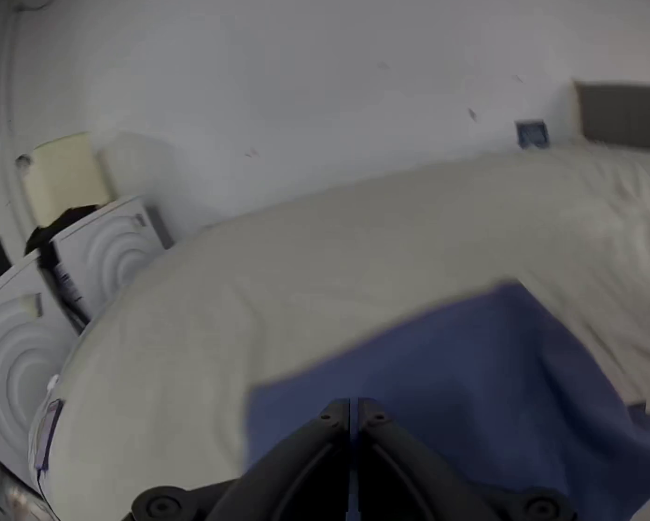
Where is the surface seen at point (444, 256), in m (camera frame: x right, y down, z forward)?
(0.153, -0.007, 0.318)

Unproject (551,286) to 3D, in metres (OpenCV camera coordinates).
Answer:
(0.232, 0.022, 0.204)

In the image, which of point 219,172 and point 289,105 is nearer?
point 289,105

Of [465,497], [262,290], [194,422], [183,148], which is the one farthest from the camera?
[183,148]

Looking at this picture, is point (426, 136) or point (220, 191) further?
point (220, 191)

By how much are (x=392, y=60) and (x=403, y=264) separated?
1.032 meters

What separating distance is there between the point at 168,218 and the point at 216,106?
25.69 inches

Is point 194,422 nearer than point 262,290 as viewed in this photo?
Yes

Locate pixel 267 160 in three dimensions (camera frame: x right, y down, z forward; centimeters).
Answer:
(-26.5, -45.2, 114.4)

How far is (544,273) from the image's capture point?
0.224m

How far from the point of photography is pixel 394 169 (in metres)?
1.101

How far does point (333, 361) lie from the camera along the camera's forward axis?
229 millimetres

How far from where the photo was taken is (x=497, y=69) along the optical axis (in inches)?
32.32

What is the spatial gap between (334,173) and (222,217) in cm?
60.2

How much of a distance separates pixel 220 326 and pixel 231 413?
0.159 m

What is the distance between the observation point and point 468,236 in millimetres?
341

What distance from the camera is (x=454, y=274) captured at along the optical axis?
0.282m

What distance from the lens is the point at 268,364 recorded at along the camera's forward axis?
0.841 ft

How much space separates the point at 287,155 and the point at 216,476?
1.165 metres

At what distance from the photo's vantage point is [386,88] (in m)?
0.952

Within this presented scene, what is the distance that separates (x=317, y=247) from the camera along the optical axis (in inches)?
18.71

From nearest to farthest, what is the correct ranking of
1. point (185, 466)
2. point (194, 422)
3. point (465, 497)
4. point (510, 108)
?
point (465, 497) < point (185, 466) < point (194, 422) < point (510, 108)

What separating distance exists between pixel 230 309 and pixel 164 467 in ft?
0.807
